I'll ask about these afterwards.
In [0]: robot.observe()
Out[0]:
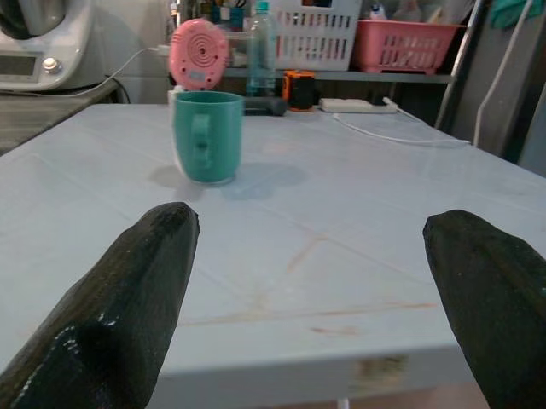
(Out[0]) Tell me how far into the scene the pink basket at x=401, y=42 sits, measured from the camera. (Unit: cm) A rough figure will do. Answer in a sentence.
Seen from the camera, the pink basket at x=401, y=42 lies at a depth of 85 cm.
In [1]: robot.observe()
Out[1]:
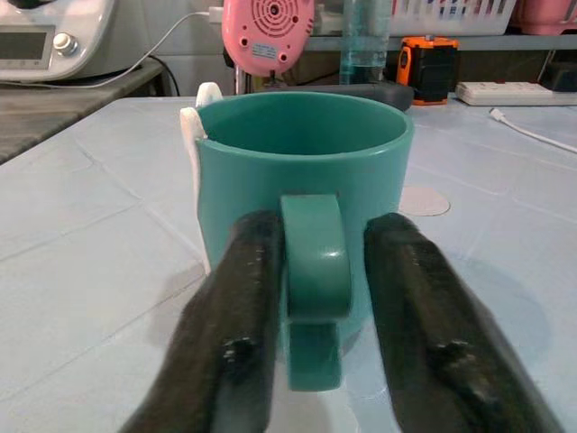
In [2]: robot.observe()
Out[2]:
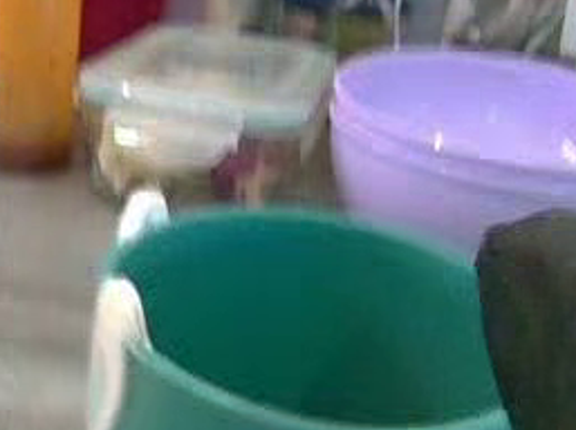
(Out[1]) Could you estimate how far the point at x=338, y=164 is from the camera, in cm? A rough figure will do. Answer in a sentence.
The estimated depth of the point at x=338, y=164 from the camera is 11 cm.
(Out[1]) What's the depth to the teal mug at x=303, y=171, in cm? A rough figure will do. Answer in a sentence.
The camera sees the teal mug at x=303, y=171 at a depth of 11 cm.
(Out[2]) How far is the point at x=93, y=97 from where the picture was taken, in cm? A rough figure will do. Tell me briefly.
The depth of the point at x=93, y=97 is 41 cm.
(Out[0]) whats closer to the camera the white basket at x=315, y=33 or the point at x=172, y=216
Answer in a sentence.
Comparing the white basket at x=315, y=33 and the point at x=172, y=216, the smaller distance from the camera belongs to the point at x=172, y=216.
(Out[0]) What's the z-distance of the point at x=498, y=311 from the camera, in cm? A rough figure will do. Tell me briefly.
The depth at the point at x=498, y=311 is 7 cm.
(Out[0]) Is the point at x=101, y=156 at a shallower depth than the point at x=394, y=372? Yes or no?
no
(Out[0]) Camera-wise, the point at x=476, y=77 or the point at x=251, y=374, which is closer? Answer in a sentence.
The point at x=476, y=77 and the point at x=251, y=374 differ in depth, and the closer of them is the point at x=251, y=374.
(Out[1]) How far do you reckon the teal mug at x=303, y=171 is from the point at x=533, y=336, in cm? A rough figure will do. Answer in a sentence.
Going straight from the teal mug at x=303, y=171 to the point at x=533, y=336 covers 14 cm.
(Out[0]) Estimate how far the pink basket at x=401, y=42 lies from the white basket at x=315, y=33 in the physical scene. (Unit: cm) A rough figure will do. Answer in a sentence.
The distance from the white basket at x=315, y=33 to the pink basket at x=401, y=42 is 22 cm.
